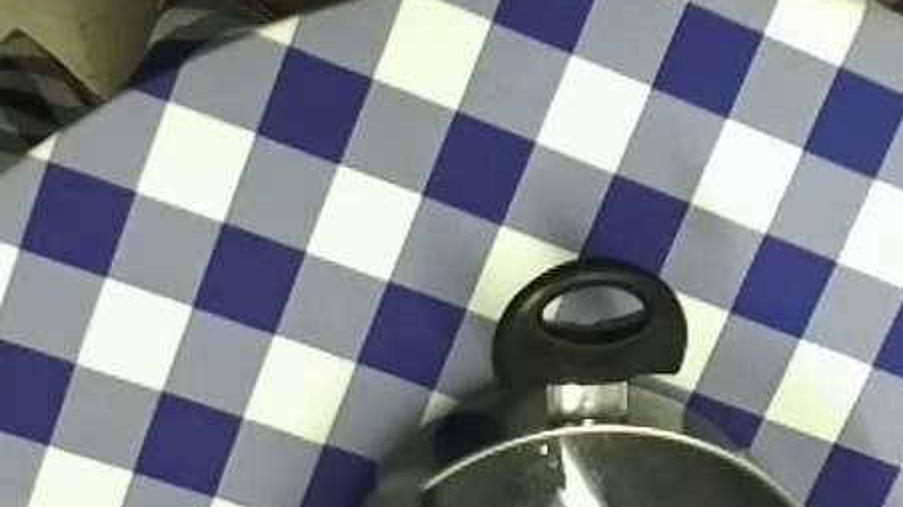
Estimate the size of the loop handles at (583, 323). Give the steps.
Physical size ~ 7.8 cm
Edges: (493, 333), (684, 312)
Size in pixels = sqrt((684 - 493)**2 + (333 - 312)**2) = 192 px
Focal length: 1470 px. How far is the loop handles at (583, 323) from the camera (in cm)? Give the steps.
Depth = focal length * physical size / size in pixels = 1470 * 7.8 / 192 = 59.7 cm
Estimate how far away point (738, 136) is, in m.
0.69
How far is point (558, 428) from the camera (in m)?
0.62
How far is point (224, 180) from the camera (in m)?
0.67
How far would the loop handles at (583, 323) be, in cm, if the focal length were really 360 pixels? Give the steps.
Depth = focal length * physical size / size in pixels = 360 * 7.8 / 192 = 14.6 cm
